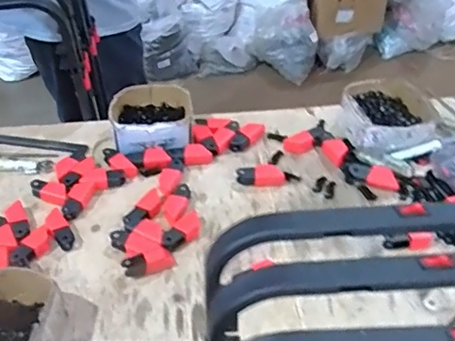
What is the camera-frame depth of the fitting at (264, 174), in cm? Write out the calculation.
Opposite edges: (236, 176), (285, 174)
True span parallel to the image plane: about 9.2 cm
Apparent span = sqrt((285 - 236)^2 + (176 - 174)^2) = 49 px
Focal length: about 540 px
Depth = focal length * true span / apparent span = 540 * 9.2 / 49 = 101.4 cm
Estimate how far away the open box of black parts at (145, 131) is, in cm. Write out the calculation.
Opposite edges: (108, 115), (193, 115)
True span parallel to the image plane: about 18.0 cm
Apparent span = 193 - 108 = 85 px
Depth = focal length * true span / apparent span = 540 * 18.0 / 85 = 114.4 cm
